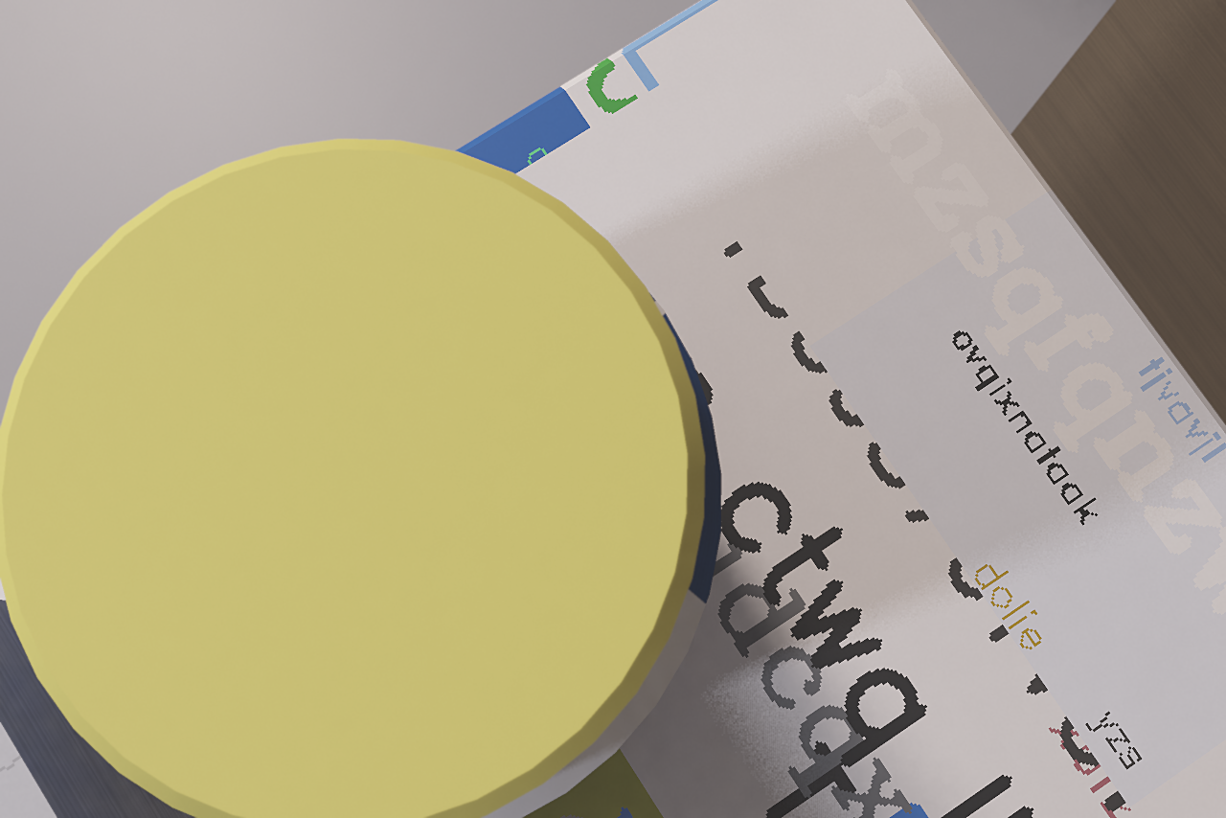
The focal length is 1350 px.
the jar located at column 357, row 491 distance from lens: 5.6 in
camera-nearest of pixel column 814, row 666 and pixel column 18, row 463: pixel column 18, row 463
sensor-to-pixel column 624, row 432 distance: 5.6 in
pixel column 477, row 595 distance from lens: 5.5 in
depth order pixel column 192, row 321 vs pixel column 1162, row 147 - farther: pixel column 1162, row 147
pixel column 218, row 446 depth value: 5.6 in
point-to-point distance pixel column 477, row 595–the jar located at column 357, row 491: 0.7 in
